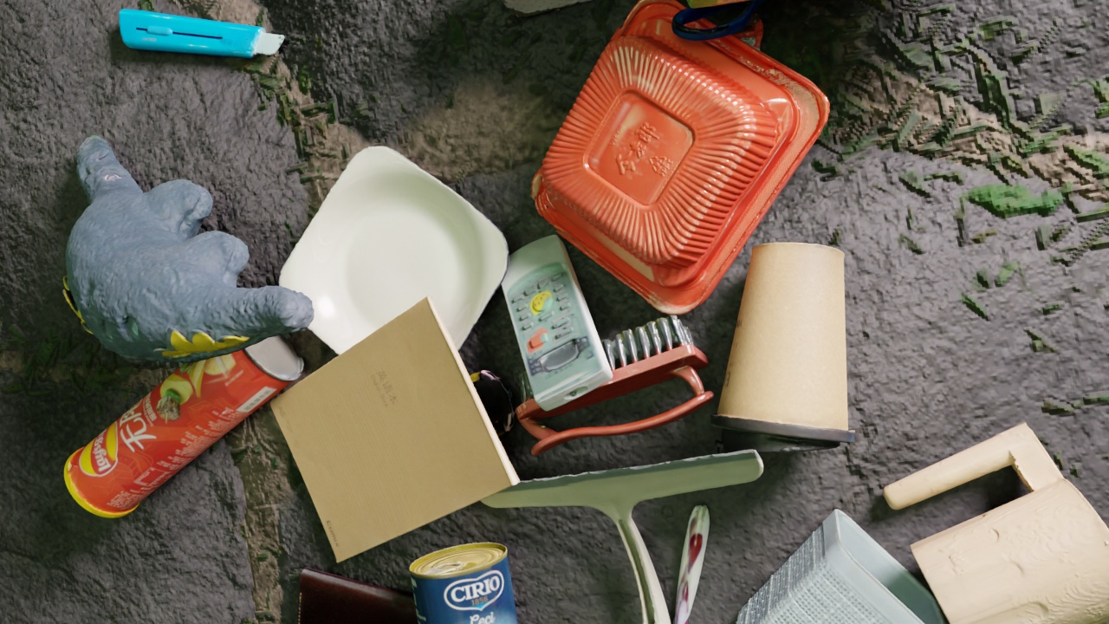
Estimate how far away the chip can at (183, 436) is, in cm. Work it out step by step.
Opposite edges: (75, 501), (280, 338)
Real size parallel to the image plane ≈ 22.2 cm
Size in the image = √((280 − 75)² + (501 − 338)²) = 262 px
Focal length ≈ 800 px
Depth = focal length × real size / size in the image = 800 × 22.2 / 262 = 67.8 cm
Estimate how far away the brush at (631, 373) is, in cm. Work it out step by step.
Opposite edges: (519, 423), (705, 355)
Real size parallel to the image plane ≈ 14.4 cm
Size in the image = √((705 − 519)² + (423 − 355)²) = 198 px
Depth = focal length × real size / size in the image = 800 × 14.4 / 198 = 58.2 cm
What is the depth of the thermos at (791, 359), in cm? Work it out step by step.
Opposite edges: (783, 242), (783, 451)
Real size parallel to the image plane ≈ 14.1 cm
Size in the image = 451 − 242 = 209 px
Depth = focal length × real size / size in the image = 800 × 14.1 / 209 = 54.0 cm
